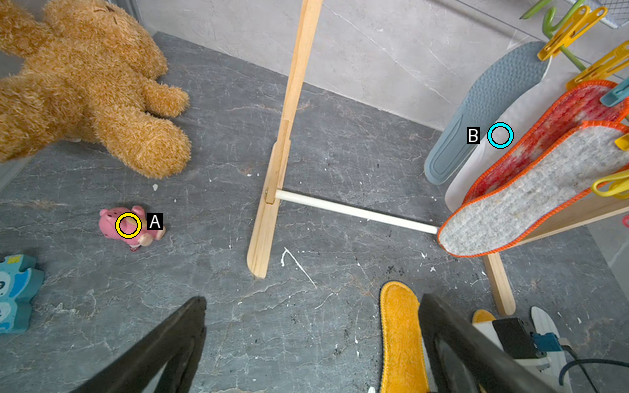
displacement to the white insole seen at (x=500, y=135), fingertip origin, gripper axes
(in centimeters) right: 27.1 cm, up: 0.7 cm and forward: 25.3 cm
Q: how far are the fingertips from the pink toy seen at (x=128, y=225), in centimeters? around 26.4 cm
